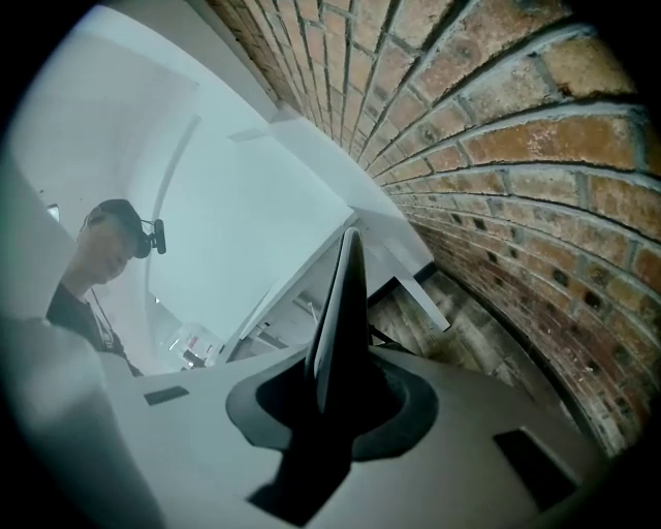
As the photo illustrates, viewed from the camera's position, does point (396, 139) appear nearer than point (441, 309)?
Yes

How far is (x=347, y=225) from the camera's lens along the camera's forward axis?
444mm

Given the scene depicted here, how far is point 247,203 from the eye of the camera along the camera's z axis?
928mm

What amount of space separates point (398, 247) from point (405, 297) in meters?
0.37

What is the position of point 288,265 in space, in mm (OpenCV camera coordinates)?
(-320, -17, 1078)

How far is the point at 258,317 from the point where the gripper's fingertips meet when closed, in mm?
612

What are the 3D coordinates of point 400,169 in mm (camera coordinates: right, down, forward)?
(203, -298, 408)

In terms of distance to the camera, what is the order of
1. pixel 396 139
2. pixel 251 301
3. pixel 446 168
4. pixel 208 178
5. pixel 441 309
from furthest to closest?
1. pixel 251 301
2. pixel 208 178
3. pixel 441 309
4. pixel 396 139
5. pixel 446 168

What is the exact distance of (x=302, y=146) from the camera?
69.2 cm

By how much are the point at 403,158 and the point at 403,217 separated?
20.45 inches

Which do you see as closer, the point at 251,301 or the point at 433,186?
the point at 433,186

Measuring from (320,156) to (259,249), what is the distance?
73.3 cm

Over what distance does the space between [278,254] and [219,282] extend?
67.1 centimetres

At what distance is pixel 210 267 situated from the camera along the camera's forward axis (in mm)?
1134

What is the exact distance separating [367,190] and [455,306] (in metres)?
0.78

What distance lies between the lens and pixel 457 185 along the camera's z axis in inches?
9.73

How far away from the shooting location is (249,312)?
1291 mm

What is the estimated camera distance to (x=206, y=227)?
100.4 centimetres

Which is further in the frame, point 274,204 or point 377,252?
point 274,204

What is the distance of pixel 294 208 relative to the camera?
92.1 centimetres

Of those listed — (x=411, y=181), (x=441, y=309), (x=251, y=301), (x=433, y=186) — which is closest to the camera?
(x=433, y=186)

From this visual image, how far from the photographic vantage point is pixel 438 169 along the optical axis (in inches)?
10.27

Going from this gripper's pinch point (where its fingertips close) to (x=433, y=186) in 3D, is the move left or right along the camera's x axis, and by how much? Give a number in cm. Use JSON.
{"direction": "right", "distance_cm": 26.1}

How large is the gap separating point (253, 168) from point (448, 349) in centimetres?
148.3

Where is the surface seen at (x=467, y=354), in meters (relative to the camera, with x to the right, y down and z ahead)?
(0.569, 0.373, 0.485)

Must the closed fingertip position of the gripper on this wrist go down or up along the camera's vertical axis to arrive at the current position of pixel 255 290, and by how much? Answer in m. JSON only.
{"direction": "down", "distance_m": 0.140}

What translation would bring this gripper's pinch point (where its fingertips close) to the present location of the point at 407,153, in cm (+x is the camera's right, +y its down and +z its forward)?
(18.5, -32.9, 19.9)
